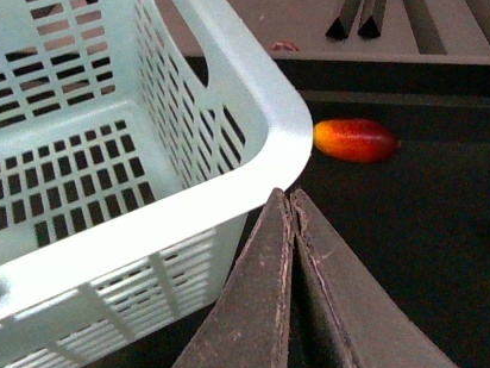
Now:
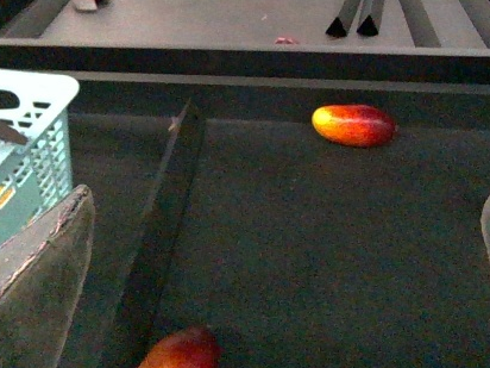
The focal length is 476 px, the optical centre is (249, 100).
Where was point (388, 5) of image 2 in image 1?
[390, 4]
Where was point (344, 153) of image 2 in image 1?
[345, 170]
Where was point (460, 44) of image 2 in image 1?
[466, 49]
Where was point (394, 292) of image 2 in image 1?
hidden
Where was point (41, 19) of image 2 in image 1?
hidden
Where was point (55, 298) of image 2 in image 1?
on the gripper
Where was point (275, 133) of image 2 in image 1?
hidden
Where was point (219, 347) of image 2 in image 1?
out of view
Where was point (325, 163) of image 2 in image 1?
[325, 182]
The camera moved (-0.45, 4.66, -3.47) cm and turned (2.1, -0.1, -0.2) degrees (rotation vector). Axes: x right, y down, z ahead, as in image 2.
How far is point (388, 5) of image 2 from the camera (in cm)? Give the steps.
Match in image 1: (390, 4)
Lens distortion: small
With the camera's turn undone = (390, 4) rotated by (-2.1, 0.1, 0.2) degrees = (390, 22)
Disparity in y = 22 − 5 = 17 px
Pixels from centre = 22 − 100 = -78 px
Depth = (focal length × move down − pixels from centre × move ahead) / disparity = (476 × 4.66 − (-78) × (-3.47)) / 17 = (2218.16 − 270.66) / 17 = 1947.5 / 17 = 114.6 cm
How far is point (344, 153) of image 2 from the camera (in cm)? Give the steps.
Match in image 1: (345, 170)
Lens distortion: small
With the camera's turn undone = (345, 170) rotated by (-2.1, 0.1, 0.2) degrees = (346, 188)
Disparity in y = 188 − 153 = 35 px
Pixels from centre = 188 − 100 = 88 px
Depth = (focal length × move down − pixels from centre × move ahead) / disparity = (476 × 4.66 − 88 × (-3.47)) / 35 = (2218.16 − (-305.36)) / 35 = 2523.52 / 35 = 72.1 cm
